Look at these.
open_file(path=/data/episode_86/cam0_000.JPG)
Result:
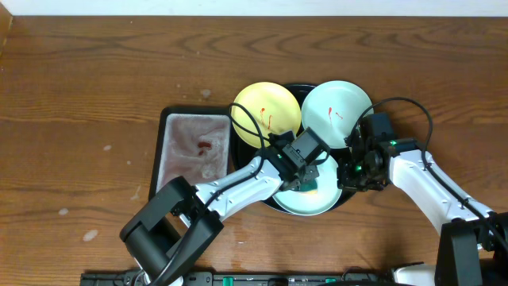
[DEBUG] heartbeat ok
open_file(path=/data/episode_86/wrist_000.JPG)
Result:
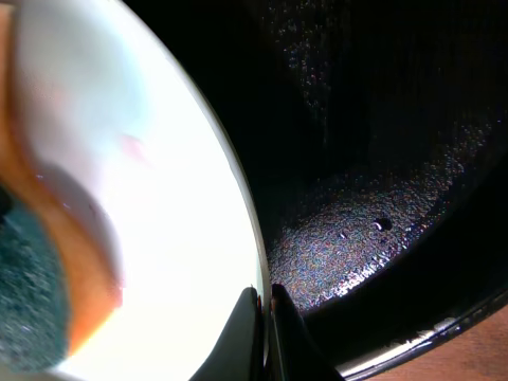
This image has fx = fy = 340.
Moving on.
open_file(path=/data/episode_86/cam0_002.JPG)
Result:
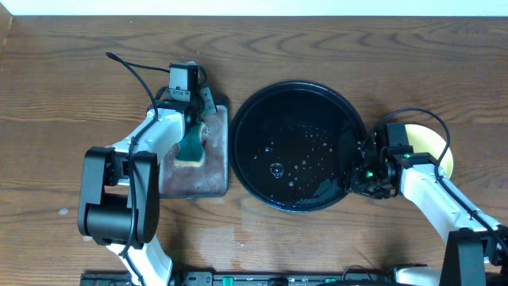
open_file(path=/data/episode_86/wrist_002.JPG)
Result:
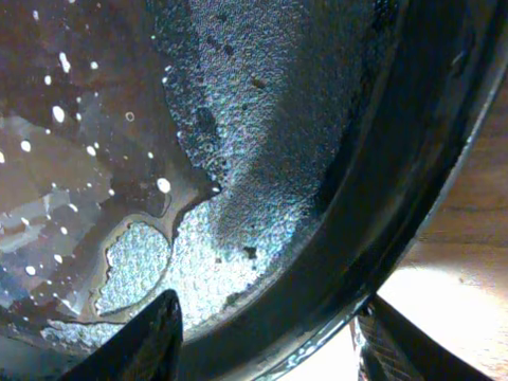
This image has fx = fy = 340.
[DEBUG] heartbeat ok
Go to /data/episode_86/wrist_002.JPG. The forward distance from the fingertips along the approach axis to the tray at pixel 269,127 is 1.6cm.
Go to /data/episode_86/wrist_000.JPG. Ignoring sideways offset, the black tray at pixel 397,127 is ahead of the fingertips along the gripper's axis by 1.7cm.
